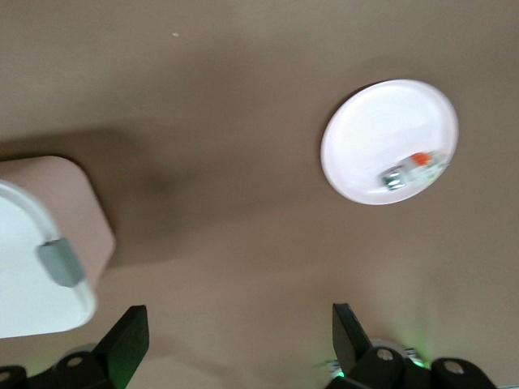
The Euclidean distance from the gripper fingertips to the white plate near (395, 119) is 37.5 centimeters.
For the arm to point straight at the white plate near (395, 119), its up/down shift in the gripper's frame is 13.4 centimeters up.
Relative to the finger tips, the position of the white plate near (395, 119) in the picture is higher.
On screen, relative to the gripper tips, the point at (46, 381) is lower.
